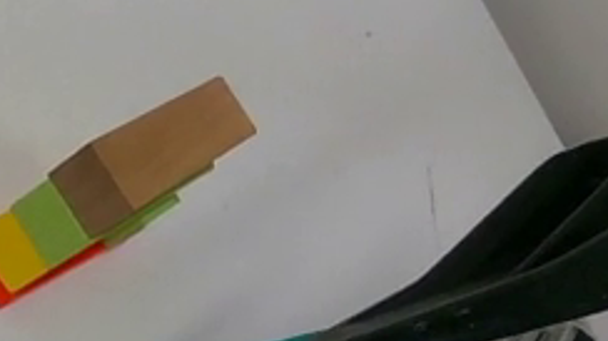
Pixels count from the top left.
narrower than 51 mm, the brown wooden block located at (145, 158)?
Yes
